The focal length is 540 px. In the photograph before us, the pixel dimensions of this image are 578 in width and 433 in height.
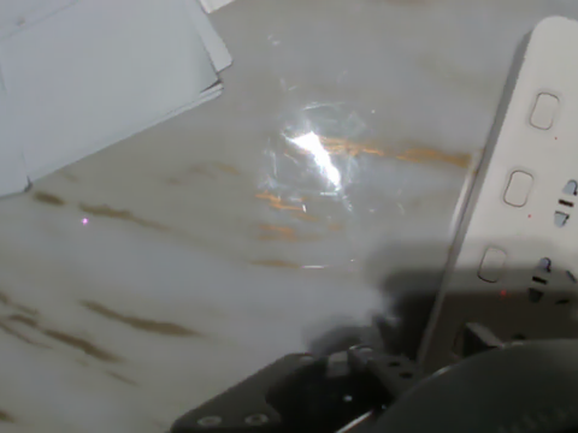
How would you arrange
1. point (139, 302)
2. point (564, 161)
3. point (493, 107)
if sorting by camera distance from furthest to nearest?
1. point (139, 302)
2. point (493, 107)
3. point (564, 161)

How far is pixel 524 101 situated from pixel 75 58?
255mm

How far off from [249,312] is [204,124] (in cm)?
11.3

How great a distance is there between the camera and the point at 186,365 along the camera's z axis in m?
0.327

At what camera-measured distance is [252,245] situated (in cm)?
32.1

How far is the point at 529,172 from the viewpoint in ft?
0.899

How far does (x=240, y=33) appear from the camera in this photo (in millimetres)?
321

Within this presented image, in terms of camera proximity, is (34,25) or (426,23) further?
(34,25)

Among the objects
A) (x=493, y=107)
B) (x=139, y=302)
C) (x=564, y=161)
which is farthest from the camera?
(x=139, y=302)

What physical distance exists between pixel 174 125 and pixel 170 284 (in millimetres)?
93

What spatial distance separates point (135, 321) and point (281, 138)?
138 millimetres

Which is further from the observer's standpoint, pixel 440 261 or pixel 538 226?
pixel 440 261

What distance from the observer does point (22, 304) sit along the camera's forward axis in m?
0.339

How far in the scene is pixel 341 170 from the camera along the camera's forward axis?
1.032 ft

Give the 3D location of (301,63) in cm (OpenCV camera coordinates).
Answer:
(0.7, -8.9, 31.7)

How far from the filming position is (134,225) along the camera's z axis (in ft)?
1.082

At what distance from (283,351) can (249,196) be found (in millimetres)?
93

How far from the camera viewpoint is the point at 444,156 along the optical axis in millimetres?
307

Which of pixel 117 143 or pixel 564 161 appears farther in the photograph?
pixel 117 143

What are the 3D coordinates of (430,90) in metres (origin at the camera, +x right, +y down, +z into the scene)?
(0.081, -0.072, 0.308)

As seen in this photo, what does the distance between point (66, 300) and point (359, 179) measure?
0.187m

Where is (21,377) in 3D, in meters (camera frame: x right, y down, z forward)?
(-0.159, 0.096, 0.340)

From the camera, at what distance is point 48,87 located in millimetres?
334
